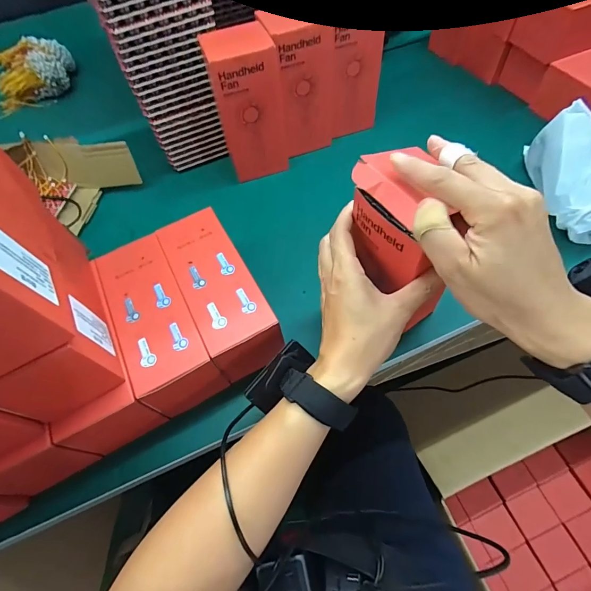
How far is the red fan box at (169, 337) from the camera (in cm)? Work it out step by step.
Endpoints: (112, 251), (191, 408)
True size: about 20.0 cm
Size in the image = sqrt((191 - 112)^2 + (408 - 251)^2) = 176 px
Focal length: about 350 px
Distance from the camera = focal length * true size / size in the image = 350 * 20.0 / 176 = 39.8 cm
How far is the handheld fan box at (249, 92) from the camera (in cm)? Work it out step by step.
Endpoints: (231, 26), (272, 174)
True size: about 21.9 cm
Size in the image = sqrt((272 - 231)^2 + (174 - 26)^2) = 154 px
Distance from the camera = focal length * true size / size in the image = 350 * 21.9 / 154 = 49.8 cm
